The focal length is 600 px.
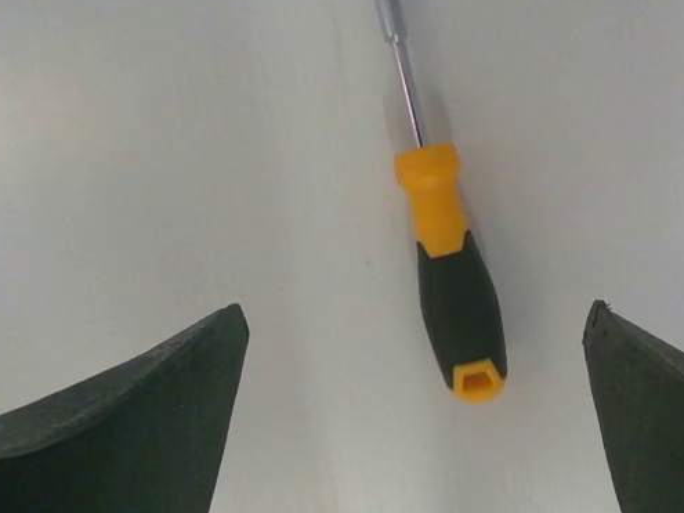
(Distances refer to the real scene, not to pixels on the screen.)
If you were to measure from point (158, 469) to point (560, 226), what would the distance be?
0.184 meters

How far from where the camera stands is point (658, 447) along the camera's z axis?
9.6cm

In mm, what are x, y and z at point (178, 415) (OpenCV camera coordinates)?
(-29, 28, 111)

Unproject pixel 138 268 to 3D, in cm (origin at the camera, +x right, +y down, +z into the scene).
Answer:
(-8.7, 0.5, 27.3)

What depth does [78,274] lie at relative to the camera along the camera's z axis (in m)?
0.279

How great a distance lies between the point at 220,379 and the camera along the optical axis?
0.438ft

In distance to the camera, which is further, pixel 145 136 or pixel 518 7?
pixel 145 136

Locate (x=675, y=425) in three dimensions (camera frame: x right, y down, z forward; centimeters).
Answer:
(5.4, 2.7, 9.0)

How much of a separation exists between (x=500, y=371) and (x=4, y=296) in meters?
0.223

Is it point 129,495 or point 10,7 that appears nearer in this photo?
point 129,495

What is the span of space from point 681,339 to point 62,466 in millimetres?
240

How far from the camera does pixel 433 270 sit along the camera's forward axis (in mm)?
230

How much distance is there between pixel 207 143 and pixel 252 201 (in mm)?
29

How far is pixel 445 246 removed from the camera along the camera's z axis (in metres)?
0.227

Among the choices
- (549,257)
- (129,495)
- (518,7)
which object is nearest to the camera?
(129,495)

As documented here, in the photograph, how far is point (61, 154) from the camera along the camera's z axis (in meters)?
0.265

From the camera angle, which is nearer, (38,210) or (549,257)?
(549,257)

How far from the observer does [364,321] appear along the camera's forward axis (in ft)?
0.857

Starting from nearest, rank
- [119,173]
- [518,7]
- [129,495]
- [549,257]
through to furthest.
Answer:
[129,495]
[518,7]
[549,257]
[119,173]

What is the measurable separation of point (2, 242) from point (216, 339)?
0.642 feet

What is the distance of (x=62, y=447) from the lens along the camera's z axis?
0.255 ft

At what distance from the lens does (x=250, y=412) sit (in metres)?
0.283

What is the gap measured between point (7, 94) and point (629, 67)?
0.822ft
